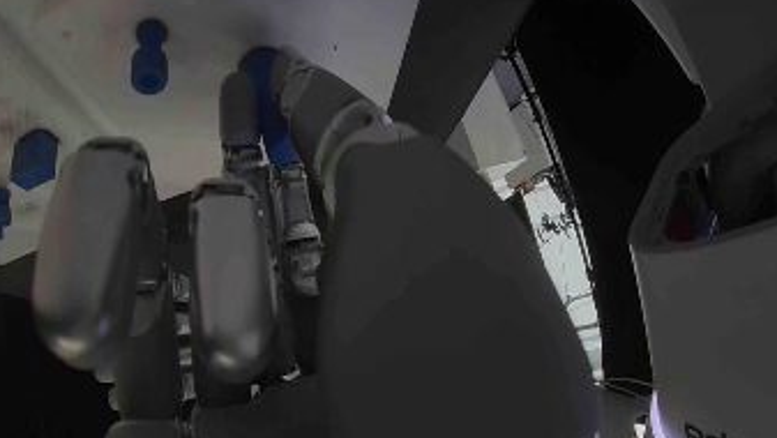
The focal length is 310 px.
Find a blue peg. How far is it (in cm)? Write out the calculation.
Pixel: (148, 51)
Edges: (148, 19), (148, 95)
Span in the image = 95 − 19 = 76 px
True span ≈ 2.4 cm
Depth = focal length × true span / span in the image = 310 × 2.4 / 76 = 9.8 cm
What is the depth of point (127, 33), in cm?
9.3
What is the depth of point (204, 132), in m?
0.163
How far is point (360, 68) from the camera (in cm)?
17.6
